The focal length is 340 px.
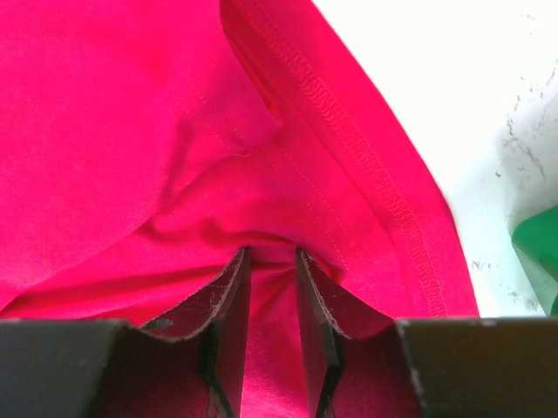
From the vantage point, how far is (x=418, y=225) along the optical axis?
14.0 centimetres

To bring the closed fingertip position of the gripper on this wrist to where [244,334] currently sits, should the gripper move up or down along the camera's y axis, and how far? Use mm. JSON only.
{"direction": "down", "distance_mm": 22}

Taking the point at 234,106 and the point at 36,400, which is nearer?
the point at 36,400

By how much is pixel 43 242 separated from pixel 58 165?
36mm

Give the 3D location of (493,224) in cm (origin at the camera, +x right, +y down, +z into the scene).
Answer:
(9.0, 0.6, 14.0)

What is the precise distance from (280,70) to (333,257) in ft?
0.255

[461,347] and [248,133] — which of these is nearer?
[461,347]

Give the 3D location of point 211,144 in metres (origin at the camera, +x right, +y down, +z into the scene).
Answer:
(-0.025, -0.025, 0.131)

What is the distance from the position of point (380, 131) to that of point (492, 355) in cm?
10.9

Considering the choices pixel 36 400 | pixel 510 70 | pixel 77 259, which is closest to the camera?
pixel 36 400

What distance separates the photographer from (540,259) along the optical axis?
0.396 feet

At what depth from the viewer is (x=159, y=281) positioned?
0.496 feet

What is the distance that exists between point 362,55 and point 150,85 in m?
0.079

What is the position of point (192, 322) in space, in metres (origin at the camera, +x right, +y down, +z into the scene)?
(-0.018, 0.024, 0.073)

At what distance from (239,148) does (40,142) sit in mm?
81

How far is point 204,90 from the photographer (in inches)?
4.81

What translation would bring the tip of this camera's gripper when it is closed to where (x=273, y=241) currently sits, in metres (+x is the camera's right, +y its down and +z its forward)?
(0.000, -0.007, -0.005)

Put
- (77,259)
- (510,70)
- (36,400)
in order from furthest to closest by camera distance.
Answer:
(77,259), (510,70), (36,400)

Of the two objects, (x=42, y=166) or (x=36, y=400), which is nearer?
(x=36, y=400)

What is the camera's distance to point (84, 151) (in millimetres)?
137

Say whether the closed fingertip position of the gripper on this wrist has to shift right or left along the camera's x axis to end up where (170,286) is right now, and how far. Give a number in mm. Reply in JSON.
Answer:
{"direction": "left", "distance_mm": 46}

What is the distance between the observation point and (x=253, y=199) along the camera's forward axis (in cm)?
13.8

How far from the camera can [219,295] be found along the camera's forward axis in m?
0.093

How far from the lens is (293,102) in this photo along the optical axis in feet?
0.419

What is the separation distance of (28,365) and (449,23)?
14.2 cm

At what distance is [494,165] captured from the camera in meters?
0.132

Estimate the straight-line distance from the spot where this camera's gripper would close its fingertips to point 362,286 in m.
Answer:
0.041
